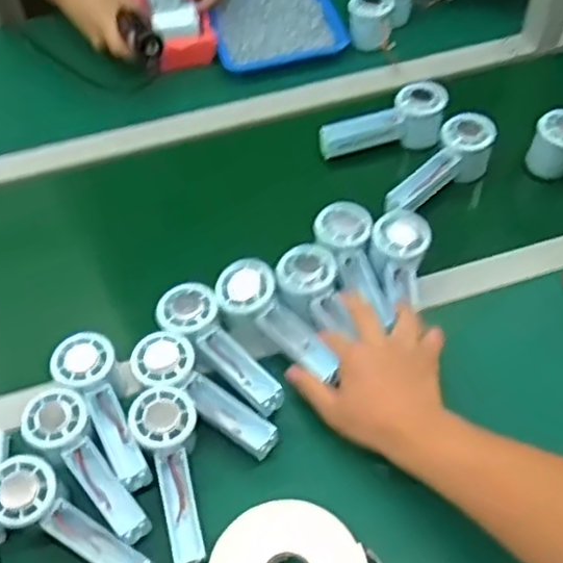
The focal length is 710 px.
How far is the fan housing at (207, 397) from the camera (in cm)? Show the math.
Edges: (136, 344), (278, 435)
Physical size ~ 15.6 cm
Apparent size = sqrt((278 - 136)**2 + (435 - 344)**2) = 169 px
Distance = focal length * physical size / apparent size = 710 * 15.6 / 169 = 65.5 cm
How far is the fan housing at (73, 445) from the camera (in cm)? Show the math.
Edges: (28, 403), (152, 529)
Physical size ~ 15.5 cm
Apparent size = sqrt((152 - 28)**2 + (529 - 403)**2) = 177 px
Distance = focal length * physical size / apparent size = 710 * 15.5 / 177 = 62.2 cm
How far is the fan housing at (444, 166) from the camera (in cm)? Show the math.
Edges: (484, 115), (406, 210)
Physical size ~ 14.0 cm
Apparent size = sqrt((484 - 406)**2 + (210 - 115)**2) = 123 px
Distance = focal length * physical size / apparent size = 710 * 14.0 / 123 = 80.8 cm
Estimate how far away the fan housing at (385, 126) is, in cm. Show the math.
Edges: (319, 130), (443, 117)
Physical size ~ 15.2 cm
Apparent size = sqrt((443 - 319)**2 + (130 - 117)**2) = 125 px
Distance = focal length * physical size / apparent size = 710 * 15.2 / 125 = 86.3 cm
